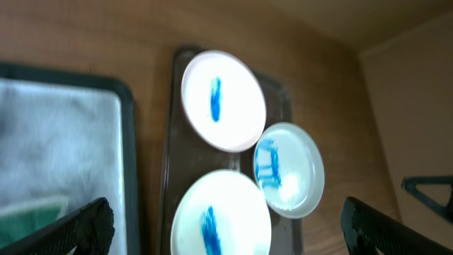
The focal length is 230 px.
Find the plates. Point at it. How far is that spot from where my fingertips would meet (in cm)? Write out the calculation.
Where the fingertips would meet: at (225, 209), depth ≈ 9.5 cm
Plates: at (223, 99), depth ≈ 42.7 cm
Forward = object depth - fingertip depth = 42.7 - 9.5 = 33.2 cm
Right of the fingertips ≈ -0.6 cm
Down from the fingertips ≈ -8.7 cm
Total distance = sqrt(forward^2 + right^2 + down^2) = sqrt(33.2^2 + (-0.6)^2 + (-8.7)^2) = 34.3 cm
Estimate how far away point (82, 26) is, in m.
0.32
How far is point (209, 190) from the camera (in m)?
0.36
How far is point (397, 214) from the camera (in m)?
0.77
